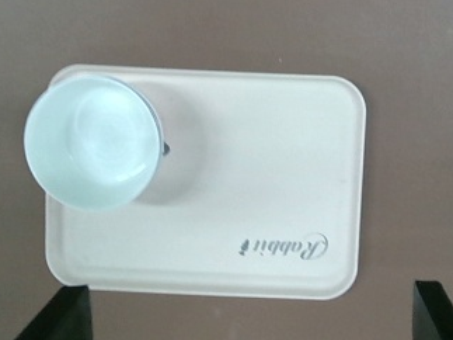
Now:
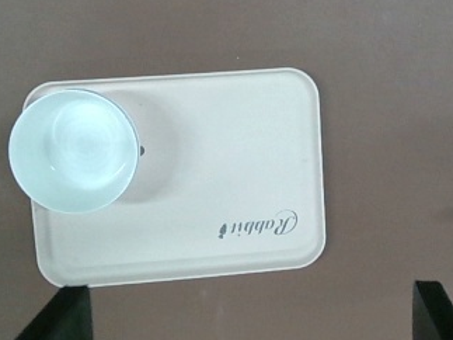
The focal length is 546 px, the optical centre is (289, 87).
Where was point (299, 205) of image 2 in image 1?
[331, 230]
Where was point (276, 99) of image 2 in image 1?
[319, 109]
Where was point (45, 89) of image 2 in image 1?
[72, 72]
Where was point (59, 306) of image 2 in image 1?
on the gripper
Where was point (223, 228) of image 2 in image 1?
[245, 244]
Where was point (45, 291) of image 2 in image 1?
[50, 287]
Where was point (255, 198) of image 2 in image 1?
[284, 216]
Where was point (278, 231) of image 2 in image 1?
[305, 255]
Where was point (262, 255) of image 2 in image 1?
[285, 279]
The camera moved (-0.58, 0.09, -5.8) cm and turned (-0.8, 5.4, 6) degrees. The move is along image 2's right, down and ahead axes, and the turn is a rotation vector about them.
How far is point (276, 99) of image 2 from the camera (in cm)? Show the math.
Match in image 1: (319, 109)
Lens distortion: small
With the camera's turn undone = (319, 109) rotated by (0.8, -5.4, -6) degrees = (269, 101)
Parallax in x = 269 - 276 = -7 px, too small to triangulate
Depth by eye ≈ 58.8 cm
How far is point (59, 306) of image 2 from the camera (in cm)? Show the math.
Match in image 1: it moves with the camera, so can't triangulate
Depth by eye ≈ 13.4 cm
